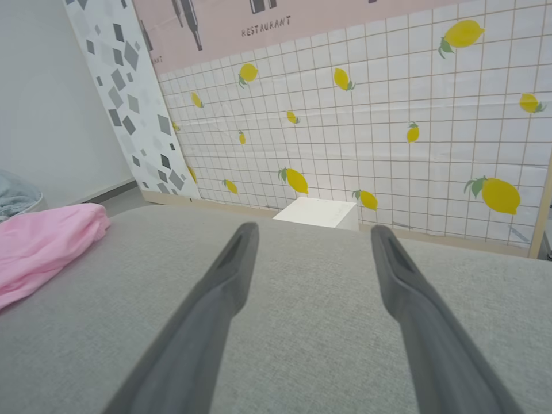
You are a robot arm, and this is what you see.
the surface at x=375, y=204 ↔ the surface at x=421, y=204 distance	13.0 cm
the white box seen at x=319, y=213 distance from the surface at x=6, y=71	178.9 cm
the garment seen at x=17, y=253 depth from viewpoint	36.6 cm
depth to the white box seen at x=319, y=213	86.2 cm
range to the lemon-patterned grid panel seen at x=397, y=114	67.6 cm
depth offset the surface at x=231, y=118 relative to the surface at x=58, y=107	-68.1 cm
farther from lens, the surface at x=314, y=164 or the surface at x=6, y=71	the surface at x=6, y=71
